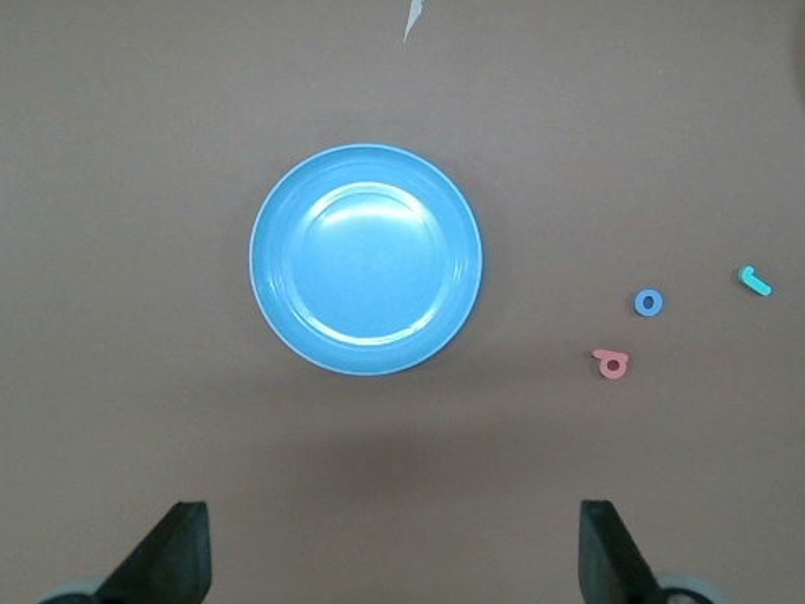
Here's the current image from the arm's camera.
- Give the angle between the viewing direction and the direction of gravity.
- about 6 degrees
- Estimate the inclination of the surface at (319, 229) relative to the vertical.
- about 87 degrees
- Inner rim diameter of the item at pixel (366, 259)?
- about 19 centimetres
